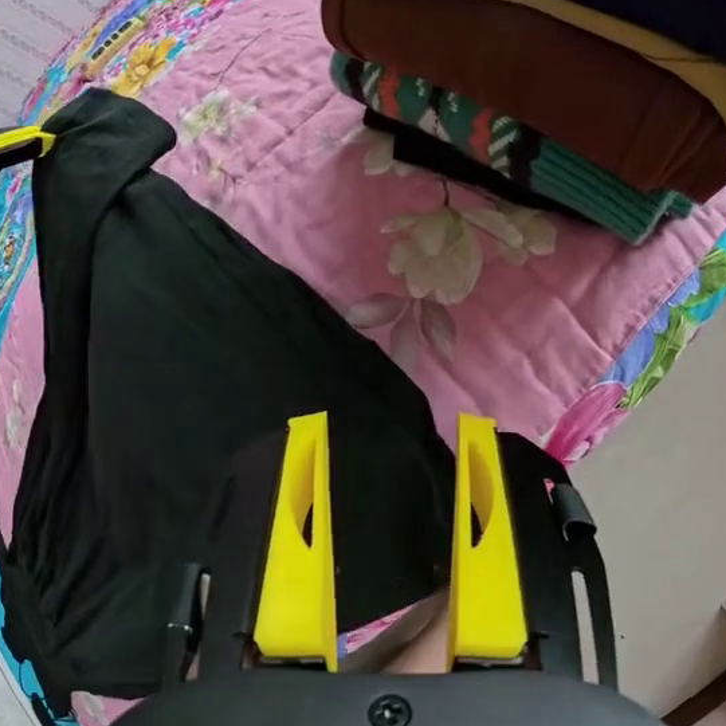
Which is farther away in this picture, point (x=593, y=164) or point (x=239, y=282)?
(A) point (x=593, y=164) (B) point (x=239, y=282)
B

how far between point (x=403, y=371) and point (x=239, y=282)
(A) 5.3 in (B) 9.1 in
B

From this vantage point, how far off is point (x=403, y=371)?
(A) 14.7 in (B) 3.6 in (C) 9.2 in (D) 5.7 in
A

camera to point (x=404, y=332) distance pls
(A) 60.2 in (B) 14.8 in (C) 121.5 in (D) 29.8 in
B

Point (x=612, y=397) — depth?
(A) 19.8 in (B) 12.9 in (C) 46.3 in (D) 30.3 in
B

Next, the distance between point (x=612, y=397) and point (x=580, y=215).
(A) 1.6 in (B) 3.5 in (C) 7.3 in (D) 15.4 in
C

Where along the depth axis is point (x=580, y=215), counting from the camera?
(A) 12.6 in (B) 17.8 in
A

